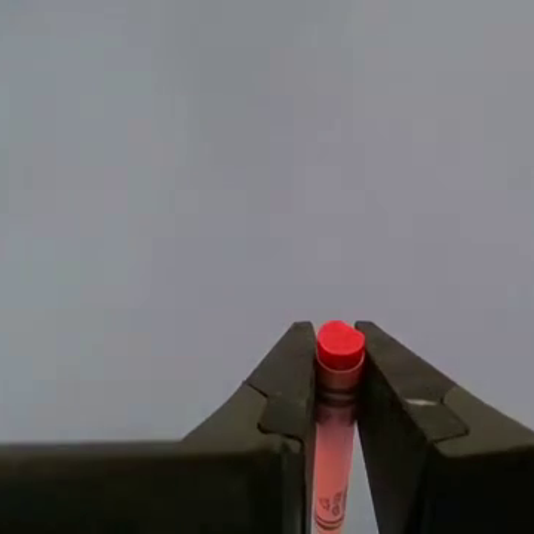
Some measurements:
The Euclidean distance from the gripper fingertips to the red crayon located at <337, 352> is 2.1 cm.
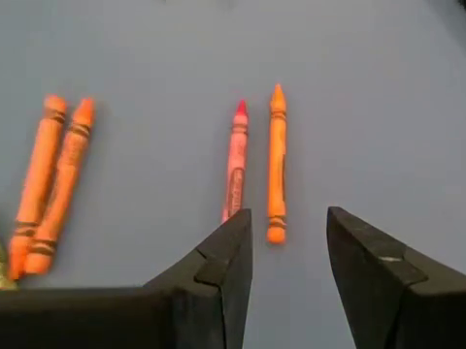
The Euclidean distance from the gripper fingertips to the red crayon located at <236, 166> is 5.9 cm.
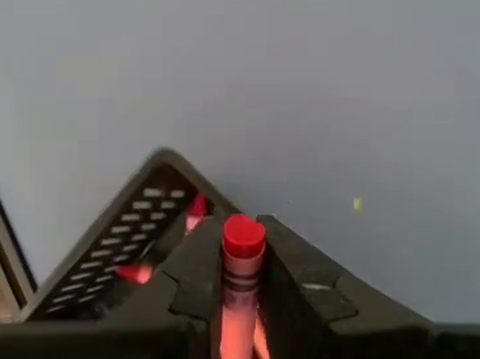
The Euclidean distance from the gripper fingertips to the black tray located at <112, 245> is 8.3 cm.
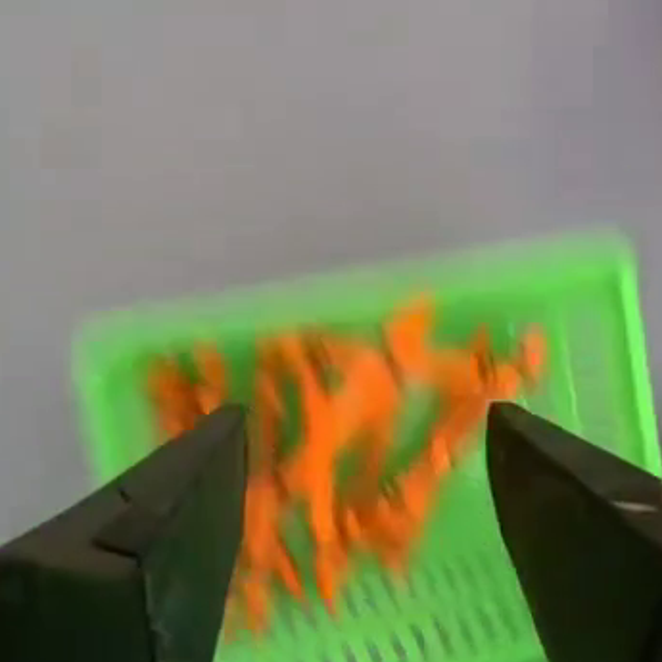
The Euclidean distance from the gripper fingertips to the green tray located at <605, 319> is 10.6 cm.
